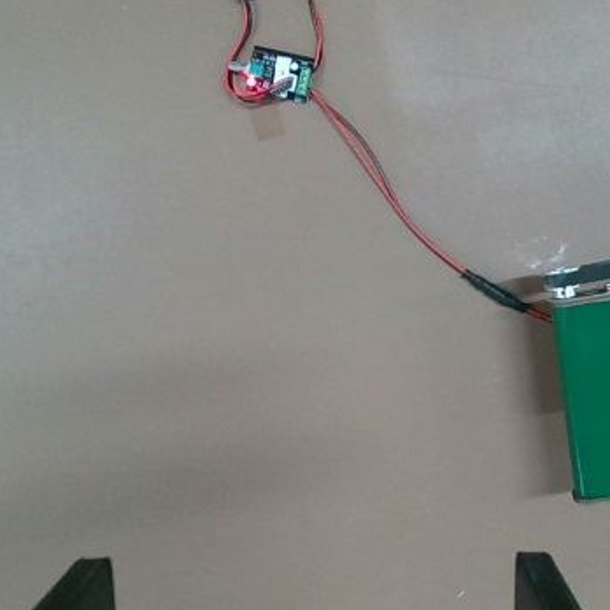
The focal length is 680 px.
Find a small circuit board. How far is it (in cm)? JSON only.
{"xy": [272, 69], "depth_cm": 52.8}
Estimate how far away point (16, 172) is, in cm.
55.2
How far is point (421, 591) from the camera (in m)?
0.60
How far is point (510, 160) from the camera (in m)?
0.55
